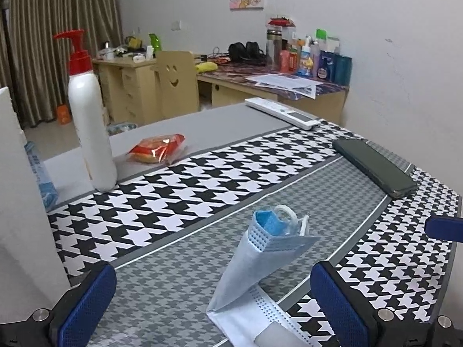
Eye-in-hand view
Operator: Give the true size of the red snack packet along its longest axis. Use cm.
Robot: Probably 7.6 centimeters.
Operator: Does the red snack packet or the masks sit farther from the camera?
Robot: The red snack packet lies farther out.
Operator: Report the depth value at the pump bottle. Use cm.
Robot: Close to 22.8 centimeters.
Operator: Measure the straight-line distance from the red snack packet @ (157, 152) to the pump bottle @ (91, 123). Use cm.
Robot: I'd say 10.9 centimeters.
